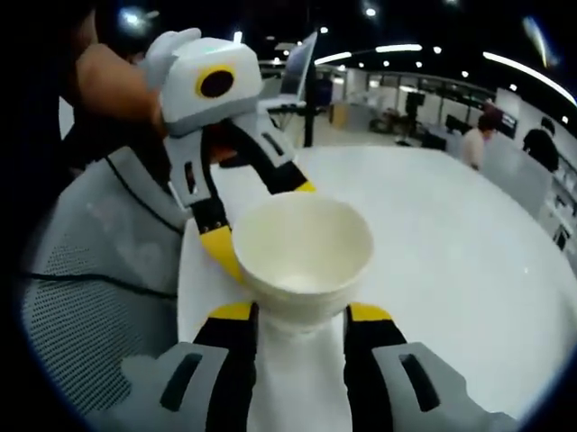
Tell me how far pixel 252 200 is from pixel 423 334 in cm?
32.7

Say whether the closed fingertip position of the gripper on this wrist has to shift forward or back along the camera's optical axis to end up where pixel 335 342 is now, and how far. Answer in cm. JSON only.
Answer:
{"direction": "forward", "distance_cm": 1.9}

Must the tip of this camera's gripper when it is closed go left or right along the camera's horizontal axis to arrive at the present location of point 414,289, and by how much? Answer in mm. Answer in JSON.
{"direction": "right", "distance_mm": 129}

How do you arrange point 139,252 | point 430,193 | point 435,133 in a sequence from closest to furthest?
1. point 139,252
2. point 430,193
3. point 435,133

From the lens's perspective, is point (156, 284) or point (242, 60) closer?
point (242, 60)

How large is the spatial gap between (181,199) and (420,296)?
25.8cm

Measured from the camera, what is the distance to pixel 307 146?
2.432 ft

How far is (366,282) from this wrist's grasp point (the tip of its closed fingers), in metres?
0.102

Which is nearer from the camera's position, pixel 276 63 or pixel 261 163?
pixel 261 163

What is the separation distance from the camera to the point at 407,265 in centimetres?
21.9

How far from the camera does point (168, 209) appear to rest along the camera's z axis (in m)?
0.261

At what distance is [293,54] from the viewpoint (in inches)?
21.79

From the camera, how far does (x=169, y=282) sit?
0.654 ft

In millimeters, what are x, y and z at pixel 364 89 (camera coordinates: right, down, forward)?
(2136, -4160, 4843)

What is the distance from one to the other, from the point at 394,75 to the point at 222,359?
22.088 feet

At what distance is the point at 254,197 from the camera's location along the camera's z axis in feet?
1.126

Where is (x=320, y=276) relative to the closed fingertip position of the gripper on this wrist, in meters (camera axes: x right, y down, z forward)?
(0.004, -0.015, 0.002)

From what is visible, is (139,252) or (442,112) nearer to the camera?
(139,252)

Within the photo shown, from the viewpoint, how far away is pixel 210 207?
121 millimetres

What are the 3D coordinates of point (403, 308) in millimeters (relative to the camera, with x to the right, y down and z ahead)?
(115, 98, 170)

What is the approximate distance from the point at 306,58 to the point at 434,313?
0.641 m

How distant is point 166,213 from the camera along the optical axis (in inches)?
10.00

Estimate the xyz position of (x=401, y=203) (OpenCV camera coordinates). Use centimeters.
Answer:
(20.7, -3.0, 34.3)

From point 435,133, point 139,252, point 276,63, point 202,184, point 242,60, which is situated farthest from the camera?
point 276,63

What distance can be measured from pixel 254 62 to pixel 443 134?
454.6cm

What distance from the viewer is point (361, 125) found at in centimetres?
472.2

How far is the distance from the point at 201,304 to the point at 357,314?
0.531 feet
